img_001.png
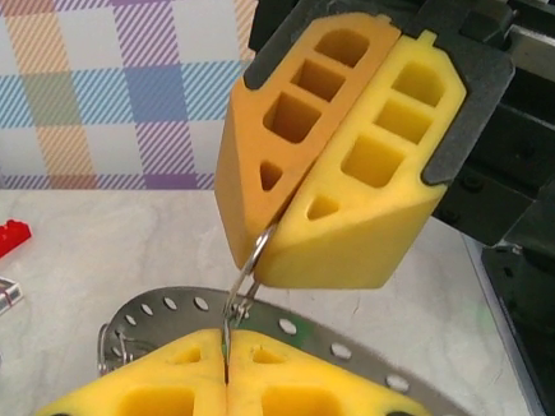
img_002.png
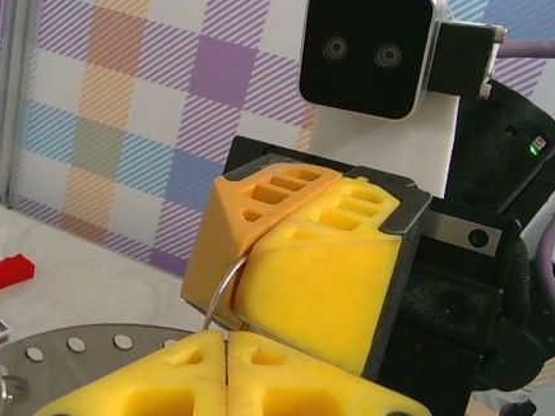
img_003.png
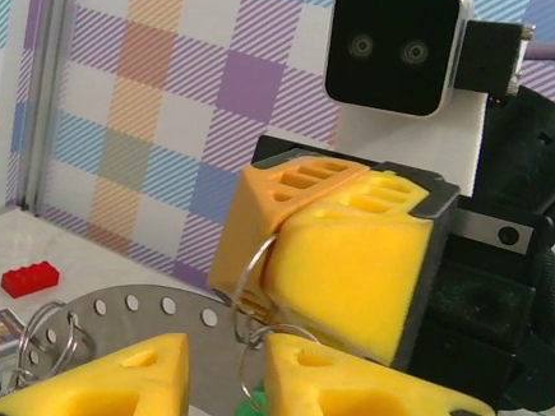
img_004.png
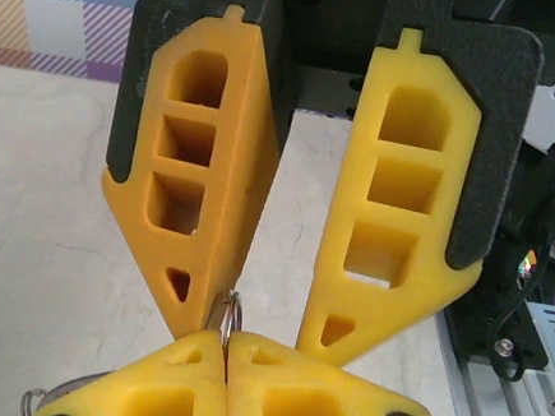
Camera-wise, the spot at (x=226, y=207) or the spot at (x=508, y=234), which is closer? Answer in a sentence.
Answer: The spot at (x=226, y=207) sits closer.
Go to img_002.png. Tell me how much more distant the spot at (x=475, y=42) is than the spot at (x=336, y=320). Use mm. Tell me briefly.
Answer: by 49 mm
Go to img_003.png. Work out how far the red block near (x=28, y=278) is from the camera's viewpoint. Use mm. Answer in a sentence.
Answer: I'd estimate 603 mm.
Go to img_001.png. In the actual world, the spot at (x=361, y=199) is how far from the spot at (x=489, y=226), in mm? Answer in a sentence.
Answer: That's roughly 80 mm.
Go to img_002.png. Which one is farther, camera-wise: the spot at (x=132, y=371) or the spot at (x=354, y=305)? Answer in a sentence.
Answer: The spot at (x=354, y=305) is further away.
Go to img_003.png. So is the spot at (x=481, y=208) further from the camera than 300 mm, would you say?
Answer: no
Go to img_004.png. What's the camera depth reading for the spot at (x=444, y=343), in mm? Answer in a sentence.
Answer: That's 424 mm.
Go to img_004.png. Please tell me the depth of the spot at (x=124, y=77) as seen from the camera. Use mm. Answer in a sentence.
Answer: It's 96 mm away.
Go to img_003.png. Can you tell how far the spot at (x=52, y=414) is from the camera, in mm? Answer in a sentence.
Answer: That's 65 mm.
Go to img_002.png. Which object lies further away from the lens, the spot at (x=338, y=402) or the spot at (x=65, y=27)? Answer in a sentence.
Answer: The spot at (x=65, y=27) is the farther one.
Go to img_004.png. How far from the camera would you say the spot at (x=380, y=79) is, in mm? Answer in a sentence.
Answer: I'd estimate 87 mm.
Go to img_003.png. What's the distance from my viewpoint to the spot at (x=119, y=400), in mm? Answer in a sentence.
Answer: The camera is 71 mm from the spot at (x=119, y=400).
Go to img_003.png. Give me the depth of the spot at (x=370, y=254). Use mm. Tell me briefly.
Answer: Approximately 109 mm.
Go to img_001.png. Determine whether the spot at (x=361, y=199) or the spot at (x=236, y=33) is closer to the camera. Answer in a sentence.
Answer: It looks like the spot at (x=361, y=199) is nearer.
